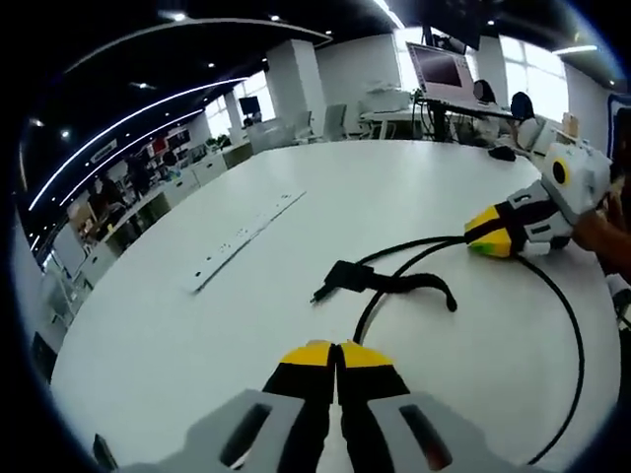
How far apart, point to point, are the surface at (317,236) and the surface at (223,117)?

About 6.755 metres

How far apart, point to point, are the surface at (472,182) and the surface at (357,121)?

About 4.348 metres

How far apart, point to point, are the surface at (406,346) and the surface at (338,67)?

About 5.008 metres

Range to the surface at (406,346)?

About 0.146 metres

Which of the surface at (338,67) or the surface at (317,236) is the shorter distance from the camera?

The surface at (317,236)

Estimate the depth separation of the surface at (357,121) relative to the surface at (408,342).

About 3.748 metres

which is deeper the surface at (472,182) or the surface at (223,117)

The surface at (223,117)

